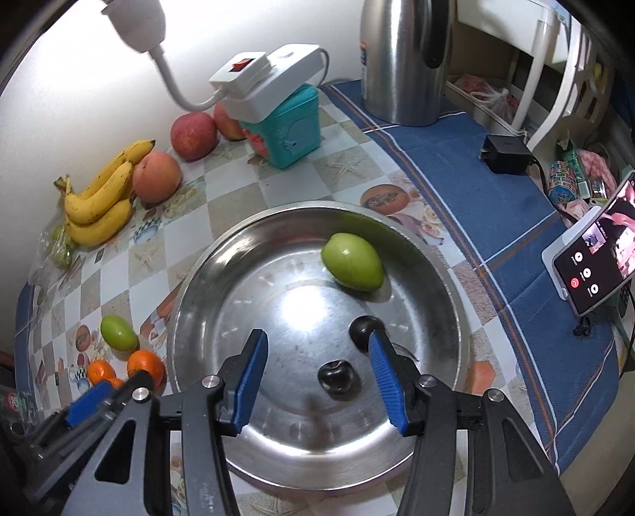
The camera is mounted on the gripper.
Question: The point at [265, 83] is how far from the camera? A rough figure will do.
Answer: 0.16 metres

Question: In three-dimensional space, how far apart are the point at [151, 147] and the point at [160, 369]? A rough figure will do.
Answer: 0.31 metres

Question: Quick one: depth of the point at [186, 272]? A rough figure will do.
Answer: 0.23 metres

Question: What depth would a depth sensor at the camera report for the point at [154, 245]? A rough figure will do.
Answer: 0.25 metres

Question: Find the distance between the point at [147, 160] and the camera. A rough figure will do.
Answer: 0.24 metres

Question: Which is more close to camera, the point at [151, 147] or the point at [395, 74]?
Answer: The point at [395, 74]

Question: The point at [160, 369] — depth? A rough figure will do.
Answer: 0.18 metres

